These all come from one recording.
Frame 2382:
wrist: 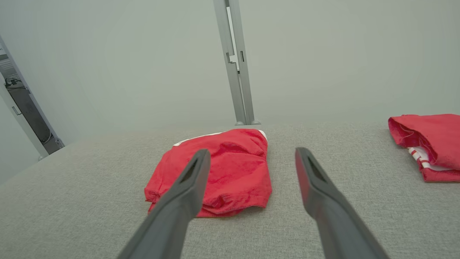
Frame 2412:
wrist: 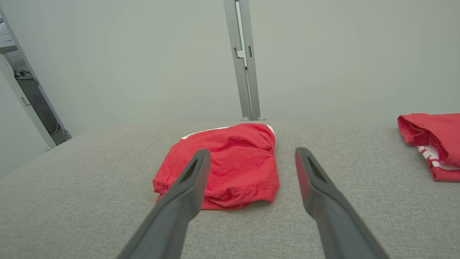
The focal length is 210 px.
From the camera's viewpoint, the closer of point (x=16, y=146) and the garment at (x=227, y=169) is the garment at (x=227, y=169).
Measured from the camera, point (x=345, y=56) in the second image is 65.8 cm away.
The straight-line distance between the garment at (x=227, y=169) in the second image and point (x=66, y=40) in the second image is 104.4 cm.
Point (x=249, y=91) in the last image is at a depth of 81.1 cm.
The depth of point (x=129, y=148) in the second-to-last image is 49.3 cm.
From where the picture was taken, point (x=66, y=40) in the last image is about 94.3 cm away.
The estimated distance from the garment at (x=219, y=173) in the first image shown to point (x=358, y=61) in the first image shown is 62.1 cm.
